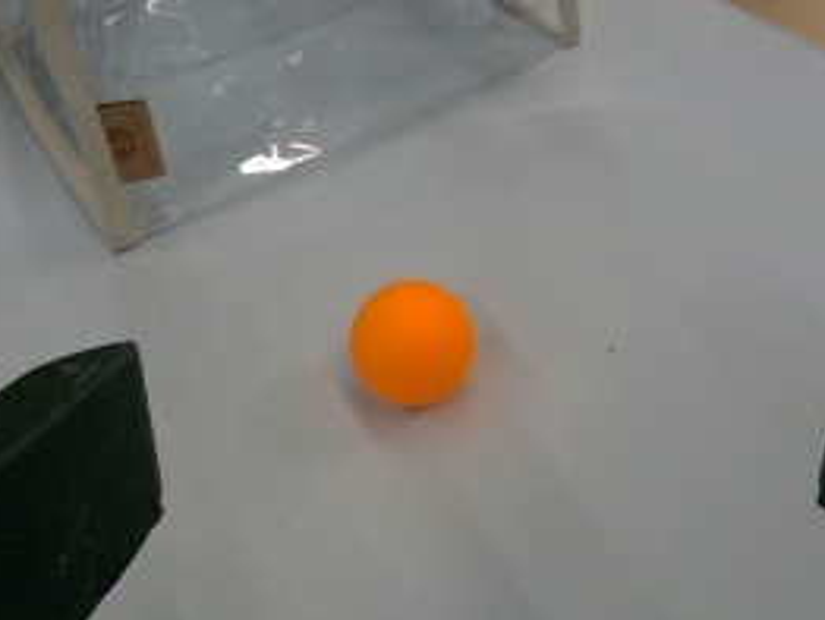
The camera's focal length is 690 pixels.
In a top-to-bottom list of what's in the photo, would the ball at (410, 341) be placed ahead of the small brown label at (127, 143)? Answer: No.
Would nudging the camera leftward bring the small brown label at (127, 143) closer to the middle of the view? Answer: Yes.
